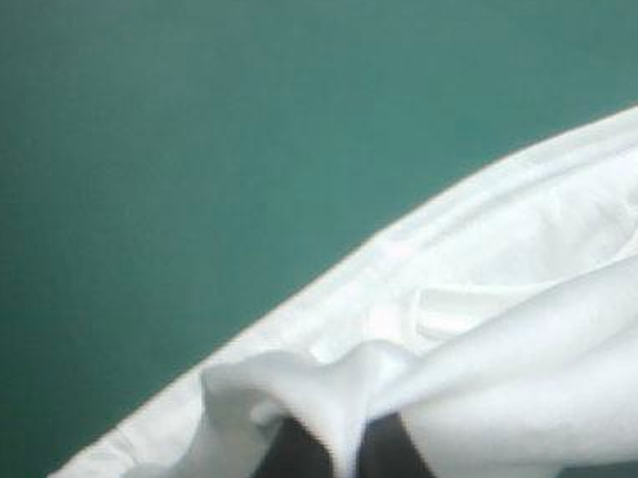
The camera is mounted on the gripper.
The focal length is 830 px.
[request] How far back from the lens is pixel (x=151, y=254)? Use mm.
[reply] 379
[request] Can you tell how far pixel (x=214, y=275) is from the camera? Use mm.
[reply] 378
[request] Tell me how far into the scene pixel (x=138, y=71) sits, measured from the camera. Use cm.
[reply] 41.2
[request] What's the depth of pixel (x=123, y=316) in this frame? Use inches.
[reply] 14.5
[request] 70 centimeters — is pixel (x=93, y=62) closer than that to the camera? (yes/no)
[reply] Yes.
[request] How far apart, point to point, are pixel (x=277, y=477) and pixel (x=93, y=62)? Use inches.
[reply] 14.0
